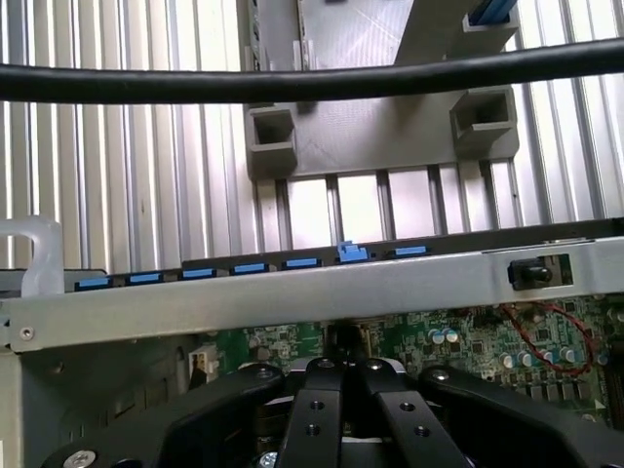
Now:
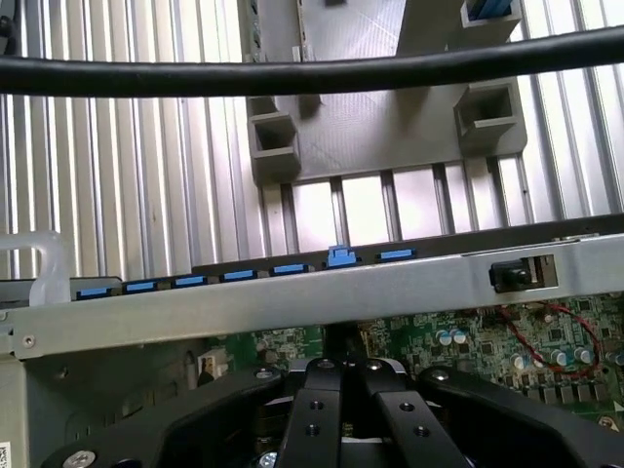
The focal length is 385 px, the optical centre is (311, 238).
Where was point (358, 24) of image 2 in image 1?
[358, 23]
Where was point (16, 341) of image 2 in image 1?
[12, 333]
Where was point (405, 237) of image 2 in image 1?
[400, 236]
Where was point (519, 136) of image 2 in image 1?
[512, 141]
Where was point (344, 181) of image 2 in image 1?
[340, 179]
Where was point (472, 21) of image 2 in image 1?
[472, 27]
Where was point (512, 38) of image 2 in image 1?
[508, 46]
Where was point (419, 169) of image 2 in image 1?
[414, 169]
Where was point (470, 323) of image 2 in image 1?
[461, 322]
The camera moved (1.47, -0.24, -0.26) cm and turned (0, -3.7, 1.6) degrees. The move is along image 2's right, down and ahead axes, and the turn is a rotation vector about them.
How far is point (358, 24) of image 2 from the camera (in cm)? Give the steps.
Match in image 1: (358, 23)
Lens distortion: small
With the camera's turn undone = (358, 23) rotated by (0, 3.7, -1.6) degrees = (377, 19)
Parallax in x = 377 − 358 = 19 px
Pixels from centre = 377 − 311 = 66 px
Depth = (focal length × move right − pixels from centre × move ahead) ÷ parallax = (385 × 1.47 − 66 × (-0.26)) ÷ 19 = (565.95 − (-17.16)) ÷ 19 = 583.11 ÷ 19 = 30.7 cm
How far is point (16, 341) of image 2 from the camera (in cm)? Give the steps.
Match in image 1: (12, 333)
Lens distortion: small
With the camera's turn undone = (12, 333) rotated by (0, 3.7, -1.6) degrees = (53, 336)
Parallax in x = 53 − 16 = 37 px
Pixels from centre = 53 − 311 = -258 px
Depth = (focal length × move right − pixels from centre × move ahead) ÷ parallax = (385 × 1.47 − (-258) × (-0.26)) ÷ 37 = (565.95 − 67.08) ÷ 37 = 498.87 ÷ 37 = 13.5 cm
